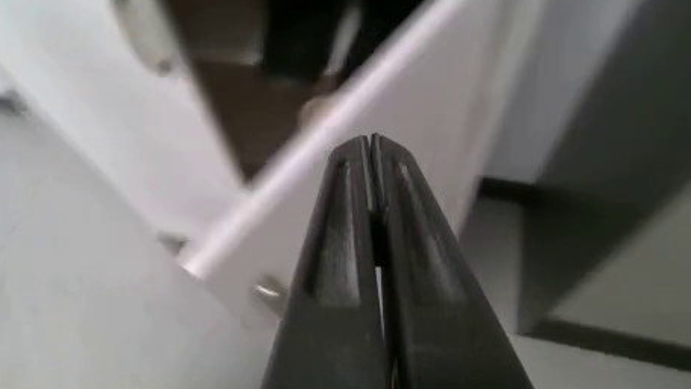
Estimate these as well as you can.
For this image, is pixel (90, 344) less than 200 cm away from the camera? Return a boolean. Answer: true
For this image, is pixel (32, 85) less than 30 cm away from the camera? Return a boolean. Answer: false
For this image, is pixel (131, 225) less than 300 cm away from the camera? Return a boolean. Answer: true
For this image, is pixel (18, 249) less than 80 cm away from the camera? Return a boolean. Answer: false
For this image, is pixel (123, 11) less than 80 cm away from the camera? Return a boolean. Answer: true
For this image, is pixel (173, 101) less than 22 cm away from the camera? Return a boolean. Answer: false
